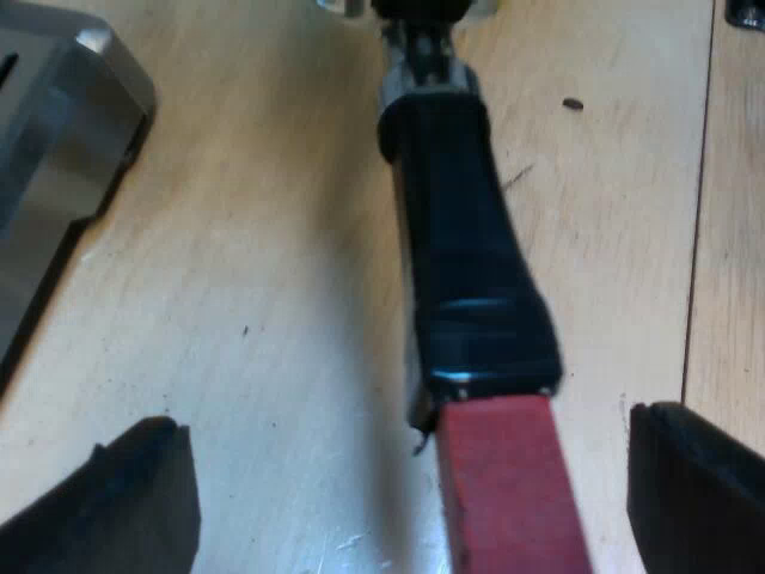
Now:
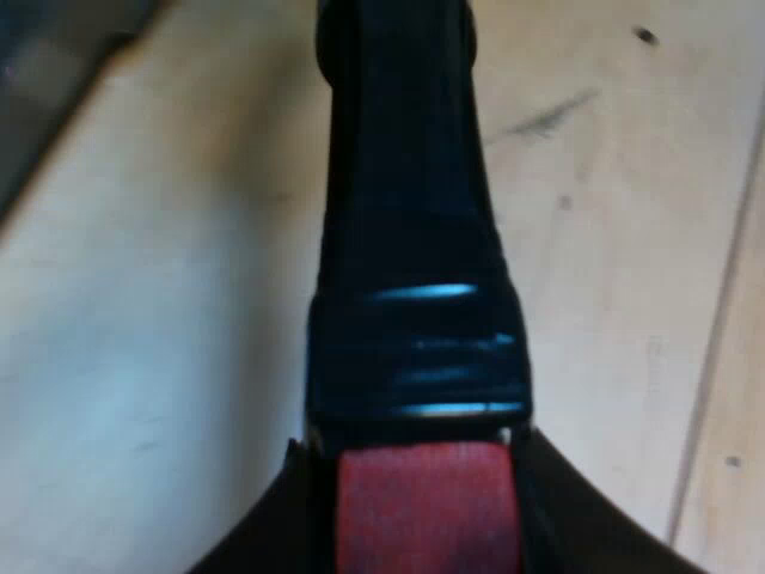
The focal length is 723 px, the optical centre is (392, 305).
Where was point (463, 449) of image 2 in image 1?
moved
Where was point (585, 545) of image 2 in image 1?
on the gripper
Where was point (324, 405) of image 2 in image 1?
on the gripper
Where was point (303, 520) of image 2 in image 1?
on the gripper
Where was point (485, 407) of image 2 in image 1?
moved
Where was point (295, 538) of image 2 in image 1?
on the gripper
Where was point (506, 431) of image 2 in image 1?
on the gripper
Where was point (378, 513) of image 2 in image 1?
moved
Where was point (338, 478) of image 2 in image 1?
on the gripper
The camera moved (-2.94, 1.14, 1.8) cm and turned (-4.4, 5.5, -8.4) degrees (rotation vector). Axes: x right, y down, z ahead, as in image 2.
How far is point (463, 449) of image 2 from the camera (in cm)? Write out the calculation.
Match in image 1: it moved, so can't triangulate
Estimated depth ≈ 8.1 cm
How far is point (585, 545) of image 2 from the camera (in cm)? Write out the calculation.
Match in image 1: it moves with the camera, so can't triangulate
Estimated depth ≈ 7.8 cm
